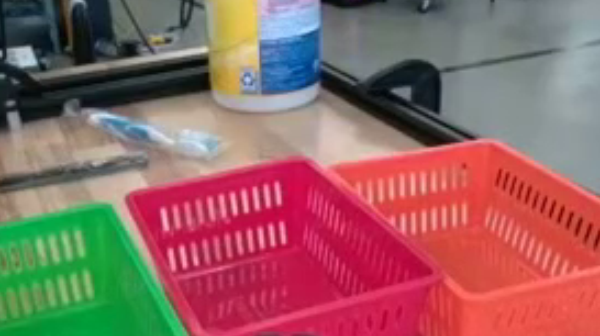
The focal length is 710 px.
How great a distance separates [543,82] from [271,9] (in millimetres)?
3152

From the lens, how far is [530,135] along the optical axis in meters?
2.986

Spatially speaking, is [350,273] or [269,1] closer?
[350,273]

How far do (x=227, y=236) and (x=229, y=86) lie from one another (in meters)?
0.290

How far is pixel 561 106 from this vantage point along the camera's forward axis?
3.258 metres

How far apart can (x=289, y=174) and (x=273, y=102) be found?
0.262 metres

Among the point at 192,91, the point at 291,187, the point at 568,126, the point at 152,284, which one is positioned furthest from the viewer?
the point at 568,126

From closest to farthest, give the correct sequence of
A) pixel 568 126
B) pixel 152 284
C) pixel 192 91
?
pixel 152 284
pixel 192 91
pixel 568 126

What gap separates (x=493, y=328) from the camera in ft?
1.046

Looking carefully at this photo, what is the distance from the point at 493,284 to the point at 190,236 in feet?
0.570

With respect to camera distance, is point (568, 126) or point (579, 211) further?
point (568, 126)

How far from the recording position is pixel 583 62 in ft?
12.560

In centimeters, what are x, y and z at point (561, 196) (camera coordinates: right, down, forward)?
(13.8, 1.6, 40.0)

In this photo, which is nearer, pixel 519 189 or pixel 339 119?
pixel 519 189

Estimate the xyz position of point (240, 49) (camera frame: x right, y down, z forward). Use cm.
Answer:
(-5.6, -10.7, 66.5)

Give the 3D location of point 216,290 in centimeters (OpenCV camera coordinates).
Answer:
(-4.8, 7.1, 40.3)

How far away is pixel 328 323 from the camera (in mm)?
296

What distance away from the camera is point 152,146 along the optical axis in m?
0.613

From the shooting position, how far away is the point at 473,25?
4.541 m

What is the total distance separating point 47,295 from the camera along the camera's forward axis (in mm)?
376

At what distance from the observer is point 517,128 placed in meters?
3.038

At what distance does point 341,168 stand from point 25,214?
240 millimetres

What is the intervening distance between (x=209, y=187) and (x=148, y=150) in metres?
0.214
